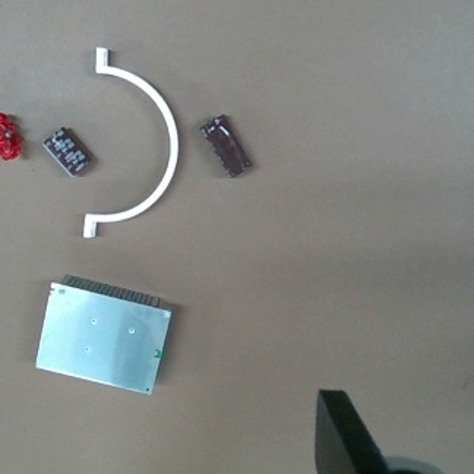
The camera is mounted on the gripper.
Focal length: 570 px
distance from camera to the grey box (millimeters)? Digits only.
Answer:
604
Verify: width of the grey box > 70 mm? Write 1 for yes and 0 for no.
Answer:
1
